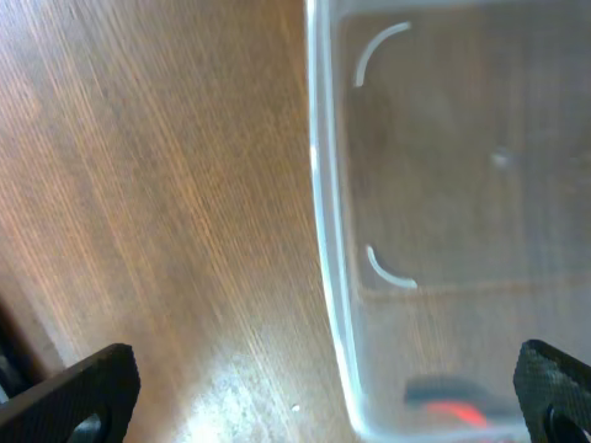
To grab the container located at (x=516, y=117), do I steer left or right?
right
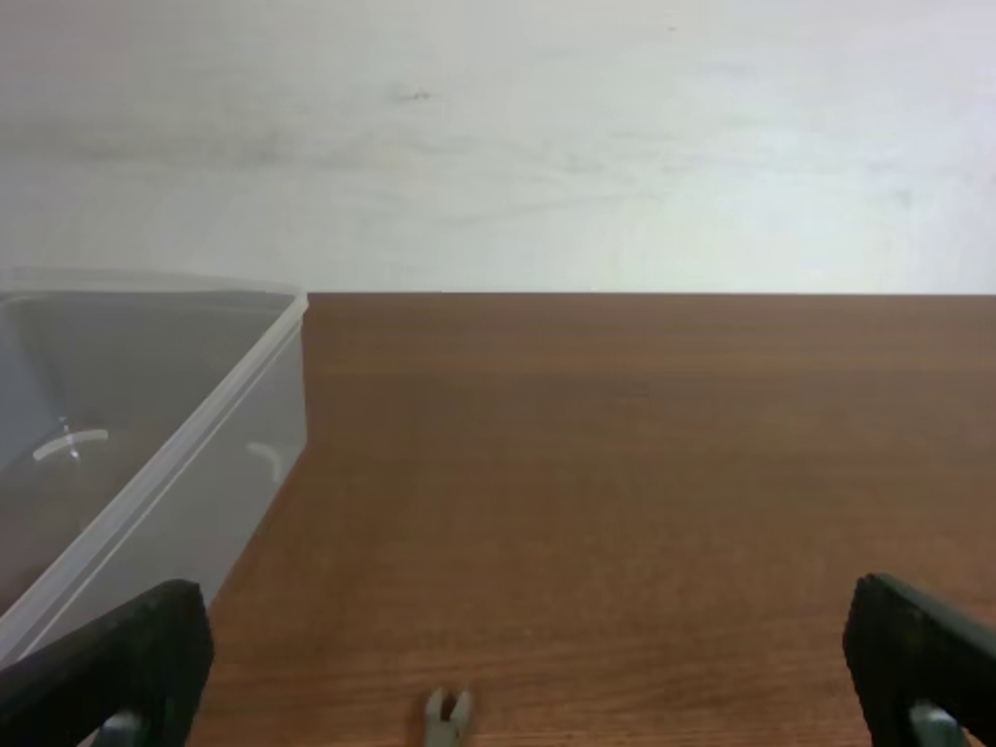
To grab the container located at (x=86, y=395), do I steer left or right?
left
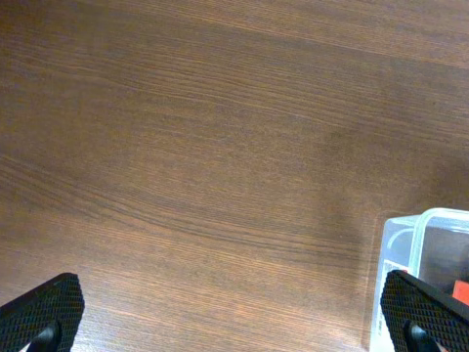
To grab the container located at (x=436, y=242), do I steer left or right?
right
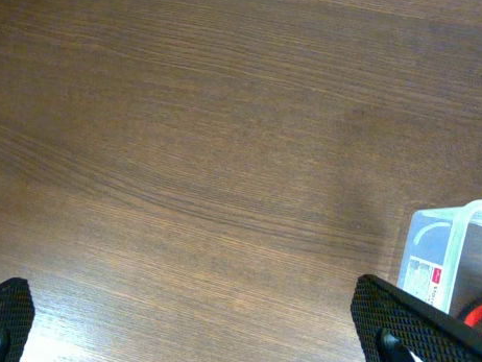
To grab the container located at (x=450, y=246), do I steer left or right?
right
